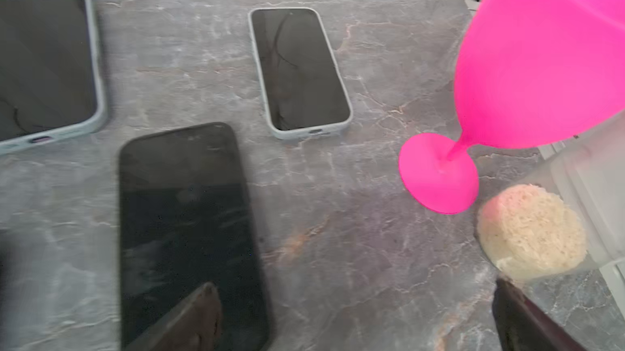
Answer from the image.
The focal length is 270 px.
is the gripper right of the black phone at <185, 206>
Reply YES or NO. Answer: YES
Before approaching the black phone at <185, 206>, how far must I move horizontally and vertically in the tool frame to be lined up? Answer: Left: 10.7 cm, then down: 2.7 cm
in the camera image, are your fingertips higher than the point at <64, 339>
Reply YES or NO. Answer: YES
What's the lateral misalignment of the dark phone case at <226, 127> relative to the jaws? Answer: Left: 9.5 cm
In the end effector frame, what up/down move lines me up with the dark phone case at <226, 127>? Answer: Up: 0.4 cm
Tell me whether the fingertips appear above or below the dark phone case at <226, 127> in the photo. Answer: Below
